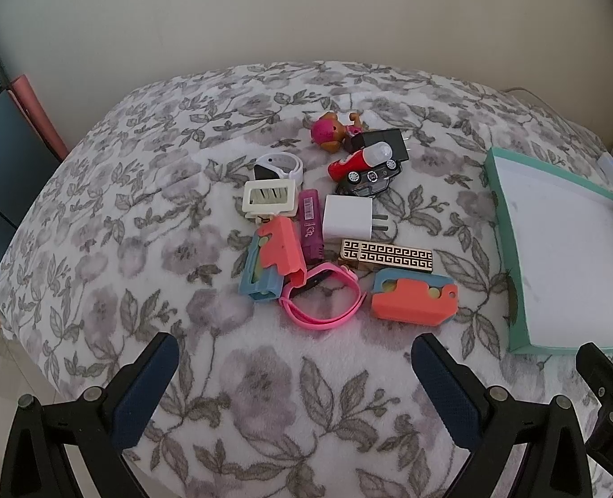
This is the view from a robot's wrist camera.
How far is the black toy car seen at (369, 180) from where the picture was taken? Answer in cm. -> 24.7 cm
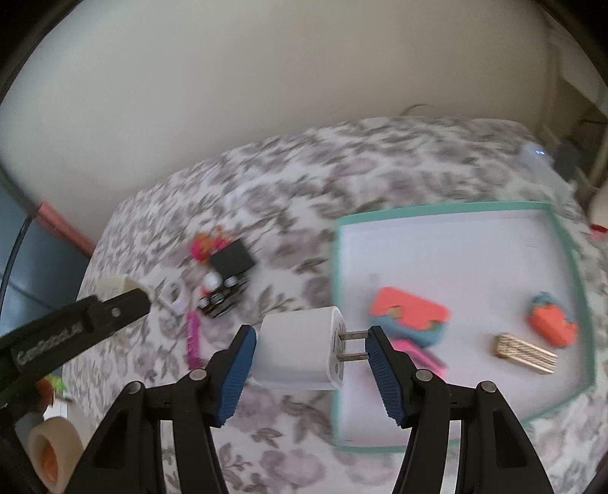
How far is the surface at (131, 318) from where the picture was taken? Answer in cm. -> 10.9 cm
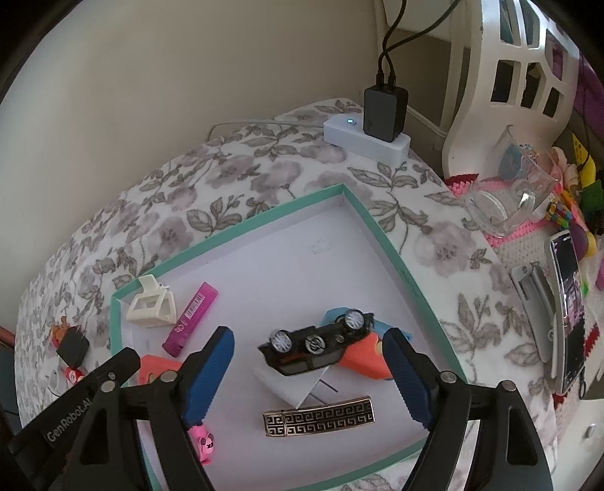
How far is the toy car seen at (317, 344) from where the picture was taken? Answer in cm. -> 12.3 cm
